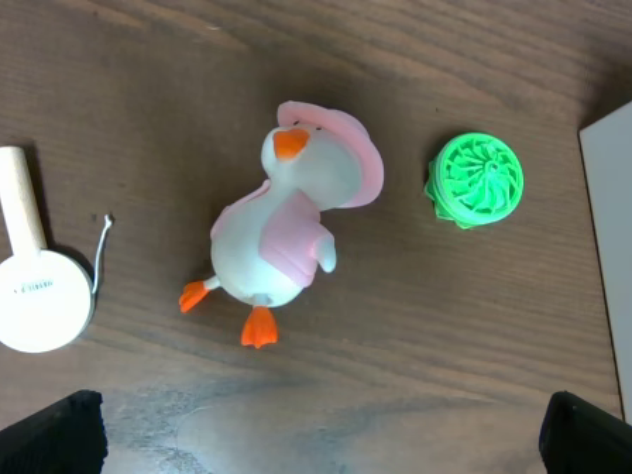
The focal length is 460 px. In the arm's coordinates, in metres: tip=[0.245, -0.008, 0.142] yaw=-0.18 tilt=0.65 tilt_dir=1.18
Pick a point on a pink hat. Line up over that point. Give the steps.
Pink hat: at (295, 112)
Going straight down, the gripper lands at: (268, 366)
Gap right in the image ≈ 0.007 m
Gap up in the image ≈ 0.124 m
Image right, in the arm's axes = (cos(yaw), sin(yaw)) = (cos(-0.18), sin(-0.18)) = (0.984, -0.179)
Image up, in the arm's axes = (-sin(yaw), cos(yaw)) = (0.179, 0.984)
Move = gap right × image right + gap up × image up = 0.007 × (0.984, -0.179) + 0.124 × (0.179, 0.984) = (0.029, 0.121) m
Target = tip + move = (0.245, -0.008) + (0.029, 0.121) = (0.274, 0.113) m
Distance to move = √(0.029² + 0.121²) = 0.124 m
Already lined up (within 0.02 m)? 0.124 ≥ 0.02, so no
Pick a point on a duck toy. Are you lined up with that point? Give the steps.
Duck toy: at (274, 241)
Going straight down, the gripper lands at: (268, 366)
Gap right in the image ≈ -0.001 m
Gap up in the image ≈ 0.058 m
Image right, in the arm's axes = (cos(yaw), sin(yaw)) = (cos(-0.18), sin(-0.18)) = (0.984, -0.179)
Image up, in the arm's axes = (-sin(yaw), cos(yaw)) = (0.179, 0.984)
Move = gap right × image right + gap up × image up = -0.001 × (0.984, -0.179) + 0.058 × (0.179, 0.984) = (0.009, 0.057) m
Target = tip + move = (0.245, -0.008) + (0.009, 0.057) = (0.254, 0.049) m
Distance to move = √(0.009² + 0.057²) = 0.058 m
Lined up (within 0.02 m)? 0.058 ≥ 0.02, so no
